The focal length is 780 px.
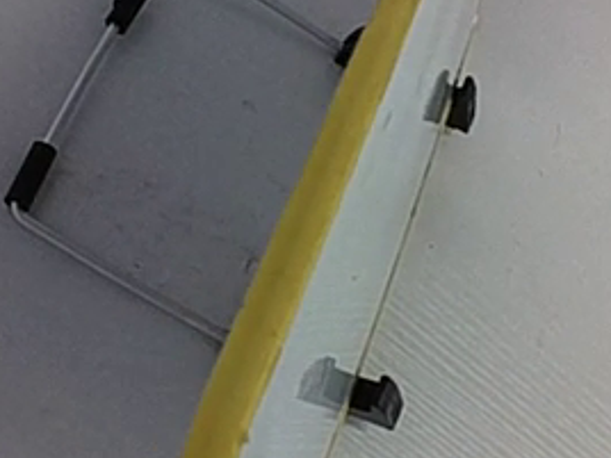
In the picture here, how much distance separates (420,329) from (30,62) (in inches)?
8.07

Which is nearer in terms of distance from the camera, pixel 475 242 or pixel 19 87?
pixel 19 87

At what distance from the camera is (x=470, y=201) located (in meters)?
0.380

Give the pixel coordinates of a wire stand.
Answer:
(131,5)

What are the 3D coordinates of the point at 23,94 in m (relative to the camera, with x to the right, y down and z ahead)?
(-0.115, -0.054, 0.300)

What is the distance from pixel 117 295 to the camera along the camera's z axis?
29.2cm

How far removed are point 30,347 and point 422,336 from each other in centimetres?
16.9

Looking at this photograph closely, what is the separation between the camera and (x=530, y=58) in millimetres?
436

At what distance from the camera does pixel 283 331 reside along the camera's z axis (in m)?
0.086

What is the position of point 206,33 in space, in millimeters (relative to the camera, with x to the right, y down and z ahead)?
(-46, -89, 346)

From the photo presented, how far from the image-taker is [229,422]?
80 mm

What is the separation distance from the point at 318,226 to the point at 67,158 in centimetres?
23.1

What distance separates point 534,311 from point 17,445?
25.0cm

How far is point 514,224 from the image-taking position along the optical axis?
1.269ft

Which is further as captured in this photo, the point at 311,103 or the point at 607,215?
the point at 607,215

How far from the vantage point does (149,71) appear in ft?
1.075

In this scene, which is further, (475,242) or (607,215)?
(607,215)

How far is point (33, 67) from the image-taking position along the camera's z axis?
305 millimetres
